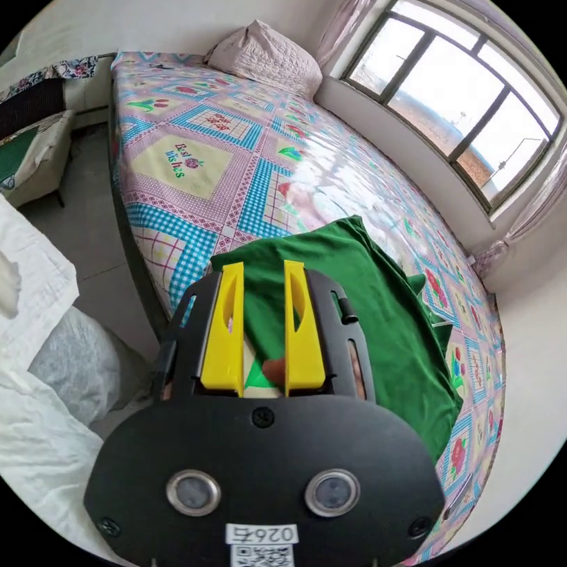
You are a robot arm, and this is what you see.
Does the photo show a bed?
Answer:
Yes
